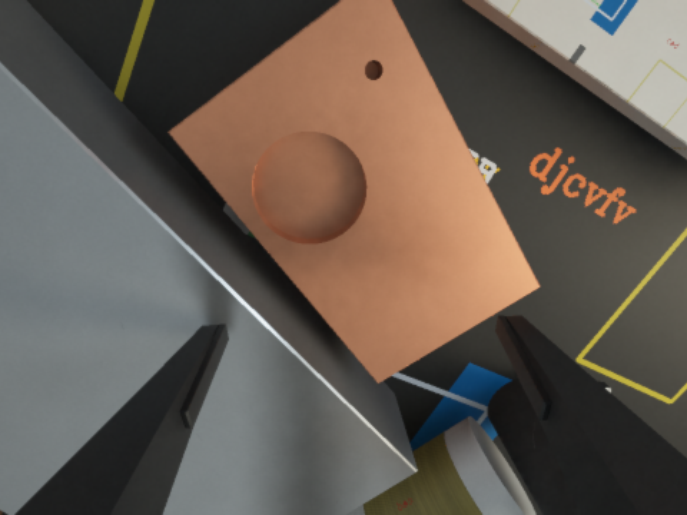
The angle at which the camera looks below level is 66°.
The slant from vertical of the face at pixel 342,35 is 90°.
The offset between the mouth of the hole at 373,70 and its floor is 0.3 inches.
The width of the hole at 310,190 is 1.5 inches.
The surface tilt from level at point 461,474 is 67°.
